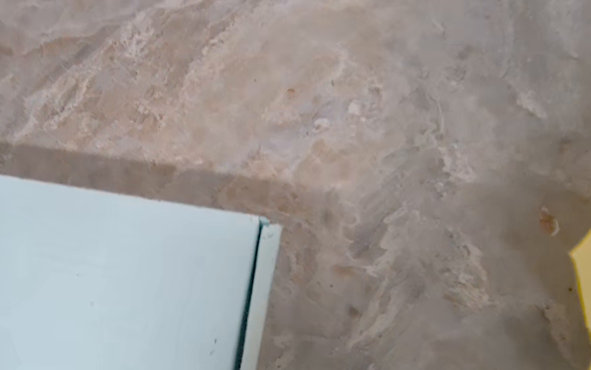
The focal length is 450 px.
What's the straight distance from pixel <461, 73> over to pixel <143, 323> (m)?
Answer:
~0.180 metres
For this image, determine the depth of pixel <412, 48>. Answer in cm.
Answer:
That's 24.9 centimetres.
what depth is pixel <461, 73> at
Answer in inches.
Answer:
9.6 inches or so.
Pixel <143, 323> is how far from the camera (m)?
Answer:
Roughly 0.151 metres.
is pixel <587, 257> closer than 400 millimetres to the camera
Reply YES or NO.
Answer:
YES
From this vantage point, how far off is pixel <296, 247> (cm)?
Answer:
About 20.7 centimetres.
